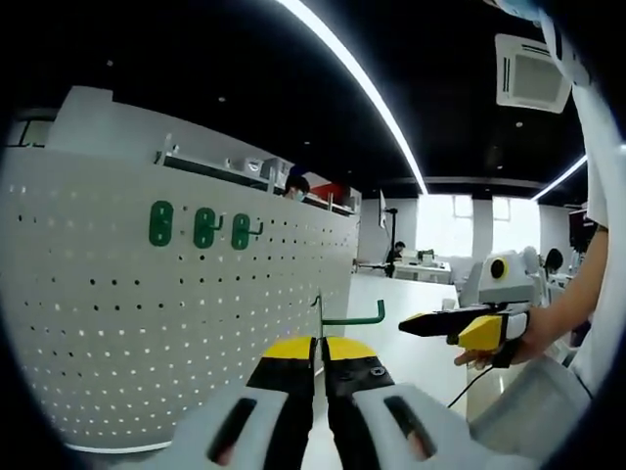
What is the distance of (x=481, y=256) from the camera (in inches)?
159.43

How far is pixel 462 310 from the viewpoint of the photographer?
0.186 metres

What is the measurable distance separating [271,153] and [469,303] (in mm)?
3410

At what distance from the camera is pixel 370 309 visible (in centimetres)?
93.3

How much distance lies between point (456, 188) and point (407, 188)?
1397 mm

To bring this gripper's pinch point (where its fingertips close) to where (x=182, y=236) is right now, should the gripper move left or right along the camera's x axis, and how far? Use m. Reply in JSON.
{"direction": "left", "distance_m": 0.136}

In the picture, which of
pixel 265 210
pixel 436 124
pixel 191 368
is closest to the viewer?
pixel 191 368

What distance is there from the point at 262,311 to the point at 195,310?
106mm

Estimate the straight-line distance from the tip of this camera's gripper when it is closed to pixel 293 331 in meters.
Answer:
0.247

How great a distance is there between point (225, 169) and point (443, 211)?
5110 mm

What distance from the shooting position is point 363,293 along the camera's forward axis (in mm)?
1286

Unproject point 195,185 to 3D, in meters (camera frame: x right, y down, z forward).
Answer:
(-0.129, -0.058, 0.191)

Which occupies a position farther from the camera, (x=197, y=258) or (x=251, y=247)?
(x=251, y=247)

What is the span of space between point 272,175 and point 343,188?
2.433 metres

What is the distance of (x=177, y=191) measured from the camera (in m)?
0.175

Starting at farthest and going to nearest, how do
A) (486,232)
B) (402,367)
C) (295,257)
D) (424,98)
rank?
(486,232) > (424,98) > (402,367) > (295,257)

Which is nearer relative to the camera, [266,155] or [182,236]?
[182,236]

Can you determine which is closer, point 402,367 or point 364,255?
point 402,367

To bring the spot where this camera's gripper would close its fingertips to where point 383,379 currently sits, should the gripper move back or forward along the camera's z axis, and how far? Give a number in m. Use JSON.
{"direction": "back", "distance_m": 0.065}

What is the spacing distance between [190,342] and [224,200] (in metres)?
0.174

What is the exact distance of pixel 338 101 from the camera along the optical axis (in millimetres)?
2237

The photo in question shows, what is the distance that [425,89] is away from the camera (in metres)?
1.733

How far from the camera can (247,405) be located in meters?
0.047

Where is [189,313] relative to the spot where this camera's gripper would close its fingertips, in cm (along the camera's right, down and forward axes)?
(-13.9, 3.3, 6.6)

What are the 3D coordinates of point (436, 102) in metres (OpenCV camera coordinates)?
(1.574, -1.775, 1.895)

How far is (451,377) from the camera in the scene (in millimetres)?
343

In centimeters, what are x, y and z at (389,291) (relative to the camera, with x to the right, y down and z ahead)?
(52.7, 36.5, 136.8)
